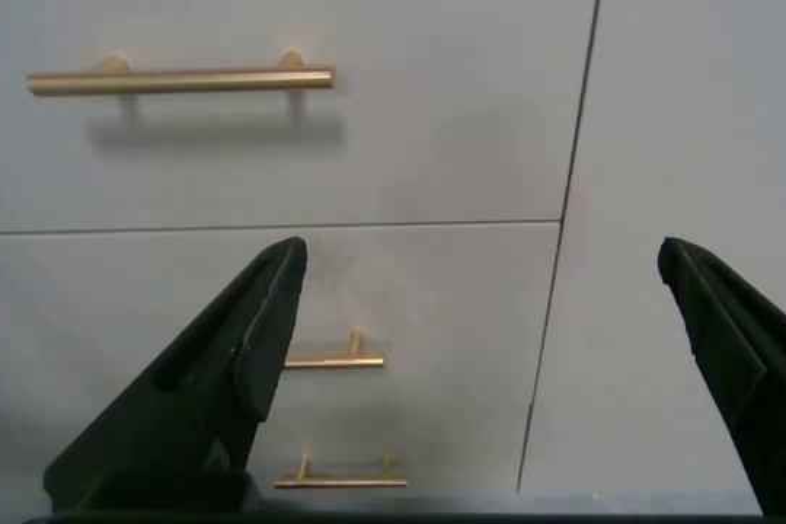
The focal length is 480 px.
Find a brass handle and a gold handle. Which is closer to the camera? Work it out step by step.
Brass handle: at (293, 482), depth ≈ 57.3 cm
Gold handle: at (108, 79), depth ≈ 23.3 cm
Comparison: 23.3 < 57.3
Closer to the camera: gold handle
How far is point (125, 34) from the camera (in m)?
0.248
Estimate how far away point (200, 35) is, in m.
0.251
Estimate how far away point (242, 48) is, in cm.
25.6
